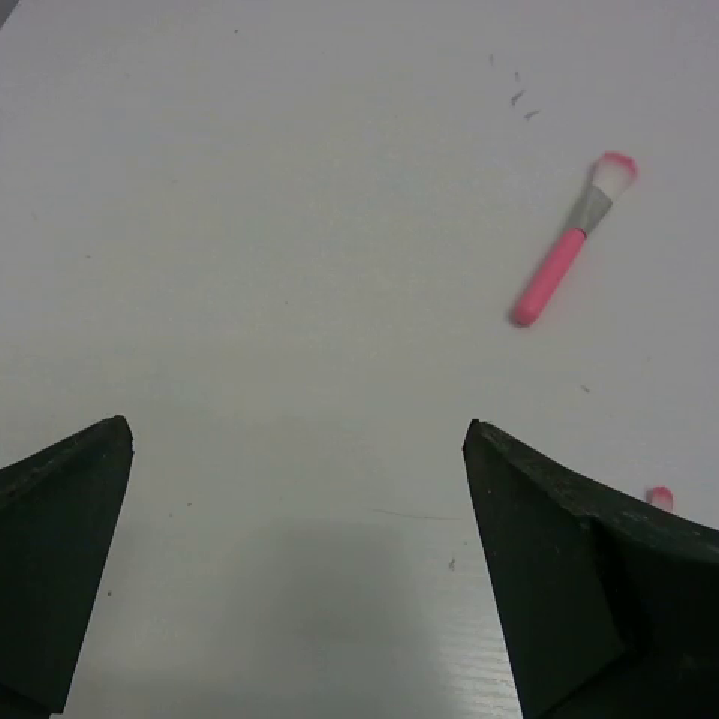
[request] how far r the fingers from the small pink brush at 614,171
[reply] 25.2 cm
